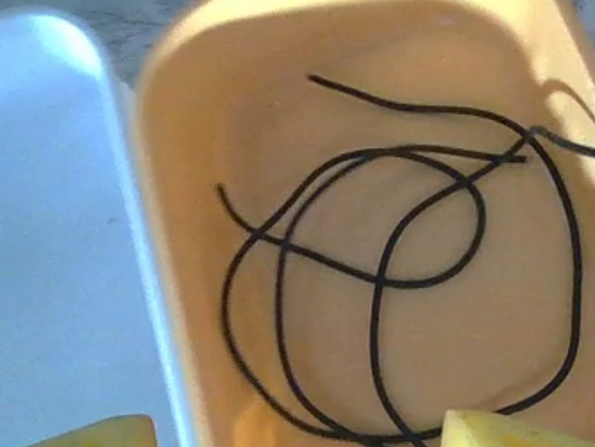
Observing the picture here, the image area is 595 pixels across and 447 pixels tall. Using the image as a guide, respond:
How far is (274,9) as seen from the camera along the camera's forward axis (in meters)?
0.28

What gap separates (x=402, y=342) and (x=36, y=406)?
0.17 meters

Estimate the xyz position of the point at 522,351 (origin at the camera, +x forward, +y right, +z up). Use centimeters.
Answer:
(27.5, 8.8, -4.9)

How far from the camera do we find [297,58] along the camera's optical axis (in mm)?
316

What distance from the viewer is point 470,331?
0.28 m

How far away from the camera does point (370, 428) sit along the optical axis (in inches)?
11.17

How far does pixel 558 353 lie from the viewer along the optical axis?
0.891 ft

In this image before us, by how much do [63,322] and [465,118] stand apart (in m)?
0.20

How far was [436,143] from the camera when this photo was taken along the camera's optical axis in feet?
0.98

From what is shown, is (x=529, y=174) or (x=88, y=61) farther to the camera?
(x=88, y=61)

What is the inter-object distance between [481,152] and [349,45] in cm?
7.7

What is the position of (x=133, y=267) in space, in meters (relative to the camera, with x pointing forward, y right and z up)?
(0.321, -0.075, -0.020)

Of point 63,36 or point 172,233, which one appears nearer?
point 172,233

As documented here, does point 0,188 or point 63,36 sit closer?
point 63,36

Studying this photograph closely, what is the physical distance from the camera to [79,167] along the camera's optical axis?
0.34 meters

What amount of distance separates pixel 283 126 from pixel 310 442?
136 millimetres

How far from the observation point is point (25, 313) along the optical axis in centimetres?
33.1
